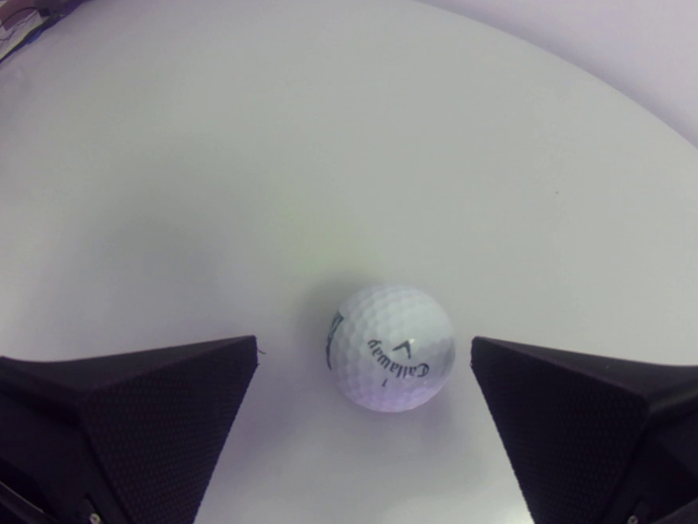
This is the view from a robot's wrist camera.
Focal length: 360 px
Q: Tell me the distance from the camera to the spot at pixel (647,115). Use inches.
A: around 8.6 inches
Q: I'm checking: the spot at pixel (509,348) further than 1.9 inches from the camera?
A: yep
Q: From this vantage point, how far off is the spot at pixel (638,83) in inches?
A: around 8.8 inches
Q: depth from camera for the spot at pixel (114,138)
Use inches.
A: around 8.1 inches
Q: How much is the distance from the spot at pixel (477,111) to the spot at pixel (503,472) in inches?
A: around 7.9 inches
